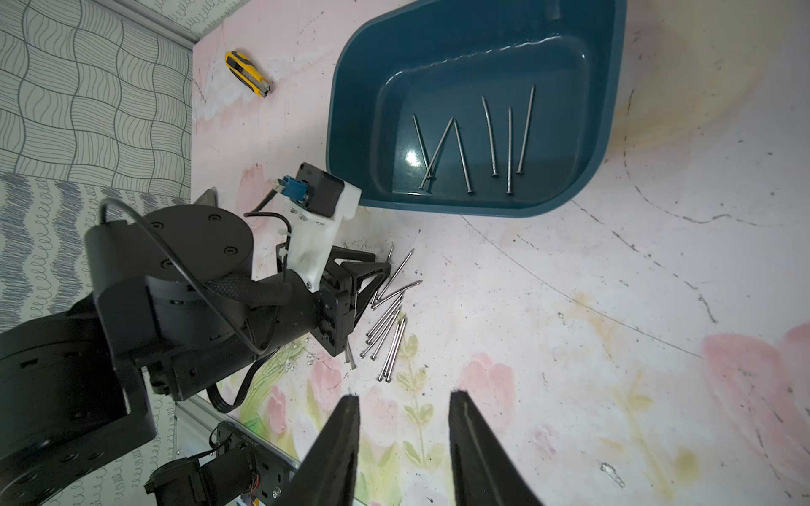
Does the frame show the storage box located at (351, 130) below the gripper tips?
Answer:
No.
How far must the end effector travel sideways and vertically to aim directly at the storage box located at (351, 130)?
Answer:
59 mm left / 55 mm up.
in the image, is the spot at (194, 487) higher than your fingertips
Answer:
No.
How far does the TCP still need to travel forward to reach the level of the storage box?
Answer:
276 mm.
